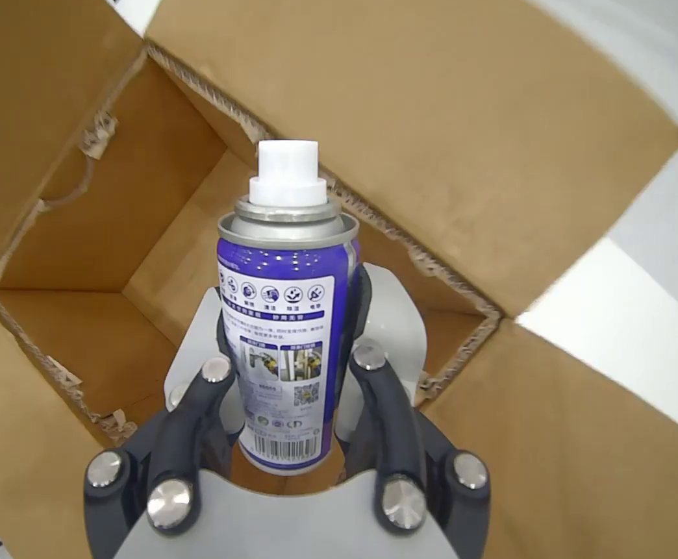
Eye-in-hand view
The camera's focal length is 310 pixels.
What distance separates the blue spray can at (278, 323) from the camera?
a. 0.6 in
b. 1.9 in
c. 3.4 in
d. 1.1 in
c

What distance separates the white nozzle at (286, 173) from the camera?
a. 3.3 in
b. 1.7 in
a

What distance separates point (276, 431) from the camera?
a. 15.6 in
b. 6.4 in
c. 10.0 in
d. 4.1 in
d

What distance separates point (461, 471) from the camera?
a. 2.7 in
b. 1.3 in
a

